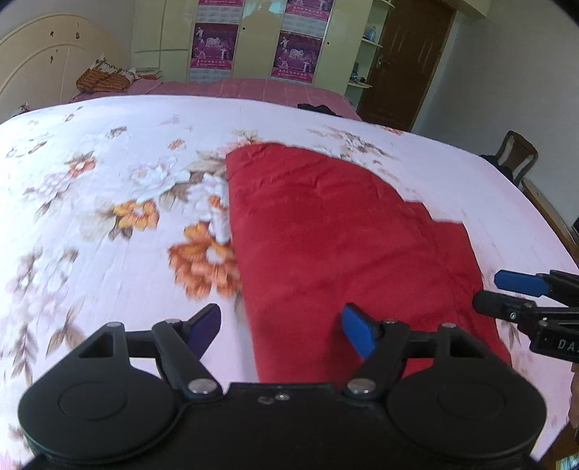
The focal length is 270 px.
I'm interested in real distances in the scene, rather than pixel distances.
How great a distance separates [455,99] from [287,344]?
313.4cm

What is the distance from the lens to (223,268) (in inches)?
9.51

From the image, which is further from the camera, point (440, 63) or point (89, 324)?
point (440, 63)

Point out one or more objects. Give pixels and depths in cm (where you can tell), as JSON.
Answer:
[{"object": "floral bedspread", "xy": [90, 202], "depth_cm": 25.7}, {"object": "red padded jacket", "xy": [336, 231]}]

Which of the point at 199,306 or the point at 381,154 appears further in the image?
the point at 381,154

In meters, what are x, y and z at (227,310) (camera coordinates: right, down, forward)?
(-0.048, 0.053, 0.212)

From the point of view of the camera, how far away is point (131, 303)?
192 millimetres

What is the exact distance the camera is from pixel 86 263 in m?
0.203

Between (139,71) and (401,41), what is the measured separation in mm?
2570

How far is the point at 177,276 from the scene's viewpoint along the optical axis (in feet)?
0.733

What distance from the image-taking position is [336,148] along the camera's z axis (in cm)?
49.1

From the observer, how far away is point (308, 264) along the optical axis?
178 mm

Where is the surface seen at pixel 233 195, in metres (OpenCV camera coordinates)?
(-0.053, -0.052, 0.267)

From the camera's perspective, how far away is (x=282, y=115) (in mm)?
551

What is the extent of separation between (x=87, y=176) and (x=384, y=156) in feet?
1.820

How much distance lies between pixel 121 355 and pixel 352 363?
0.117 m

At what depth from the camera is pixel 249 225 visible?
22.6 centimetres

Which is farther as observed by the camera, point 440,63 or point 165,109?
point 440,63
